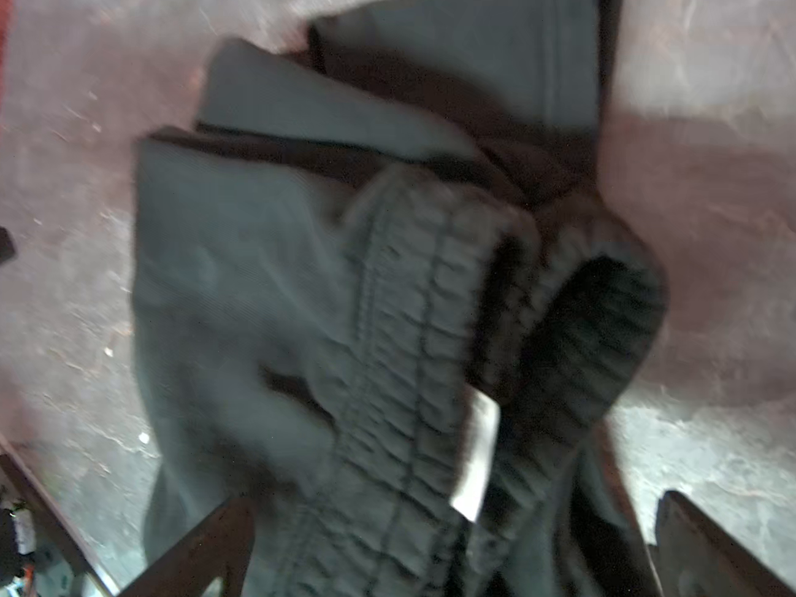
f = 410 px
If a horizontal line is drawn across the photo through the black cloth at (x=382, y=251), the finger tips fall below it.
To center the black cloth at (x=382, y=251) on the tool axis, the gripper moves 0.7 in left and 1.6 in up.
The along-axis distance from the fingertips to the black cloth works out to 1.9 in.
